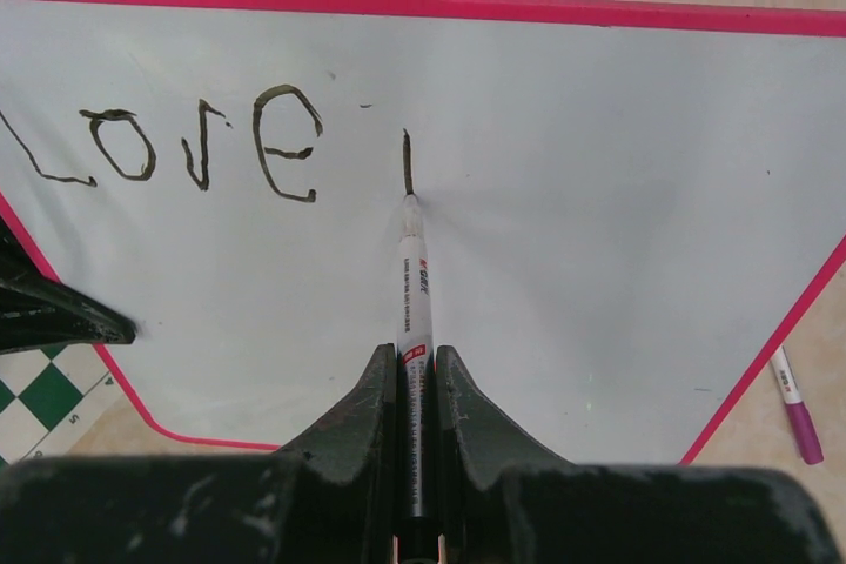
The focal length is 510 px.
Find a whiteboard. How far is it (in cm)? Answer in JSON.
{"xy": [655, 165], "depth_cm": 17.9}
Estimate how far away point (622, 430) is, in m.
0.295
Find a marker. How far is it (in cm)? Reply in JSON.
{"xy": [807, 441], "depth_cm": 34.0}
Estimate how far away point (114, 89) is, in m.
0.175
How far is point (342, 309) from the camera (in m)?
0.245
